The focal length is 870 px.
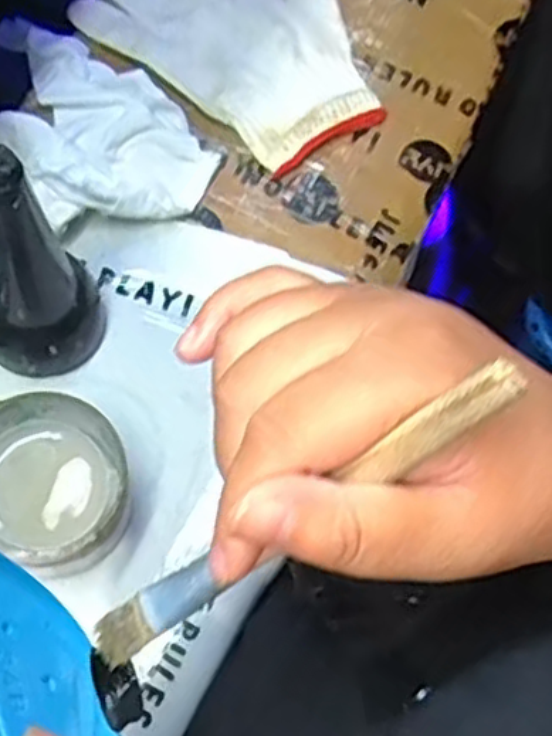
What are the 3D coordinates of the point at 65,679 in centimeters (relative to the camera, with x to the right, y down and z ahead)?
(-6.5, 9.7, 25.4)

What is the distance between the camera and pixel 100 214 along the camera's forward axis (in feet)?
1.683

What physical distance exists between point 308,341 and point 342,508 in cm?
4.7

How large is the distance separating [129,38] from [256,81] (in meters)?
0.083

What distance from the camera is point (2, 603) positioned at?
24.3 centimetres

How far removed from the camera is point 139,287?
0.505m

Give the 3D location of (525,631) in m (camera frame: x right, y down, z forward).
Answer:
(0.077, 0.083, 0.268)

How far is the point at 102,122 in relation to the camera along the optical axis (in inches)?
21.18

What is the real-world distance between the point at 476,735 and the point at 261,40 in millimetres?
469

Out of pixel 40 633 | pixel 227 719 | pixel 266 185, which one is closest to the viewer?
pixel 40 633

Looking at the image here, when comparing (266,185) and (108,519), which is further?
(266,185)

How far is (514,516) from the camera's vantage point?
22.2 cm

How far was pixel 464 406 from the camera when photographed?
19.9 cm

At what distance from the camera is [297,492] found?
0.661 ft

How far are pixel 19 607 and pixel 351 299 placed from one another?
0.431 feet

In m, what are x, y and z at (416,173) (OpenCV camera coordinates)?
(0.083, -0.114, 0.570)

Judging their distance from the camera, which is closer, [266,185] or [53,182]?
[53,182]

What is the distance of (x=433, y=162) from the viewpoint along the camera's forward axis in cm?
57.4

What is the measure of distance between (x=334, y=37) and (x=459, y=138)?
0.328 ft

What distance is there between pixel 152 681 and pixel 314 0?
43.7 centimetres

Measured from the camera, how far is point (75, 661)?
262 millimetres

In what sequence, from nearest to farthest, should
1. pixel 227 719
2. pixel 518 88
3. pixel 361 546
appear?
1. pixel 361 546
2. pixel 227 719
3. pixel 518 88
